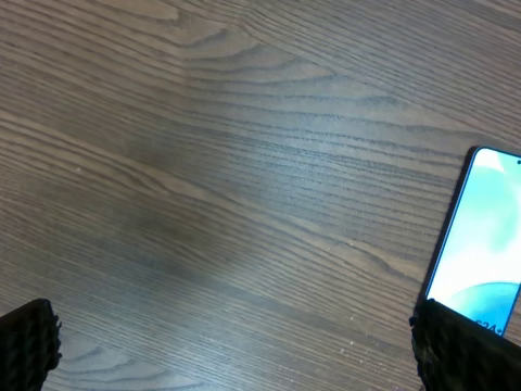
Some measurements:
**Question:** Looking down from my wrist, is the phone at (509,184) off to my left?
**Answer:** No

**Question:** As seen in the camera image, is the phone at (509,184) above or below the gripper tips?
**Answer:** Above

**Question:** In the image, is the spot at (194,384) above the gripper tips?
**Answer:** No

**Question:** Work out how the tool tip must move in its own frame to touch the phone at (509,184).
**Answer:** Right: 22.9 centimetres, then down: 4.3 centimetres, then forward: 18.8 centimetres

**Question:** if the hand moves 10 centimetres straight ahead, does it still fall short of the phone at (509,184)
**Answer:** Yes

